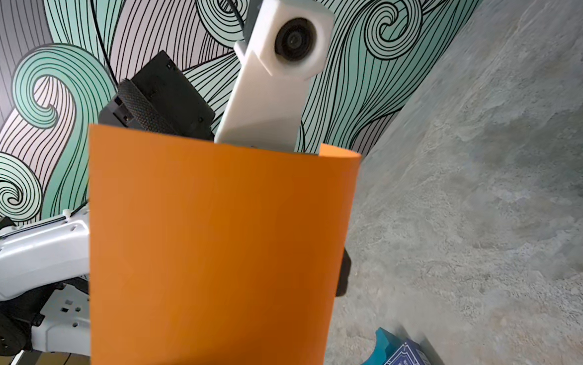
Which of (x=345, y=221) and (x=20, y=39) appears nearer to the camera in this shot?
(x=345, y=221)

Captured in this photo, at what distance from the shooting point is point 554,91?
14.84 inches

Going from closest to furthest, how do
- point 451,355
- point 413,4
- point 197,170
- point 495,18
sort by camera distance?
point 197,170 < point 451,355 < point 495,18 < point 413,4

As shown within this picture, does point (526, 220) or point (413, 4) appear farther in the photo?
point (413, 4)

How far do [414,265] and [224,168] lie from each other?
0.38 metres

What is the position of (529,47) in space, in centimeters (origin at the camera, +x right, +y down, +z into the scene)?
(27.6, -14.6, 43.8)

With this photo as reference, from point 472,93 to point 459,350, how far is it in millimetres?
315

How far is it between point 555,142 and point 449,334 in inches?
7.66

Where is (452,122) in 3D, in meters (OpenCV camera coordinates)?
(0.213, -0.073, 0.488)

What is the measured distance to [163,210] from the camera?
78mm

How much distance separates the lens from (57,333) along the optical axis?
1.162ft

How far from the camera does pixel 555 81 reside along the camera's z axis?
15.05 inches

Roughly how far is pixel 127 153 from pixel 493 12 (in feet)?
2.00

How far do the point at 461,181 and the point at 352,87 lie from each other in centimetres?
31.0

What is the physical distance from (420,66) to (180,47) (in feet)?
1.46

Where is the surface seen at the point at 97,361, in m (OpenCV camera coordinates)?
(-0.056, 0.049, 0.089)

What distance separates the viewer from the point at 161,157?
0.08 meters

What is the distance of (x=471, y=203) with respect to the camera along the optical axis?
15.33 inches

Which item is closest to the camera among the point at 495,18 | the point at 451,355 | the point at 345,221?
the point at 345,221

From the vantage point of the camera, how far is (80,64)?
0.57 meters

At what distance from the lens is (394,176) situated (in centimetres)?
53.3

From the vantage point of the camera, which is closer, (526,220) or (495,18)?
(526,220)

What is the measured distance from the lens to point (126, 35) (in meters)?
0.57
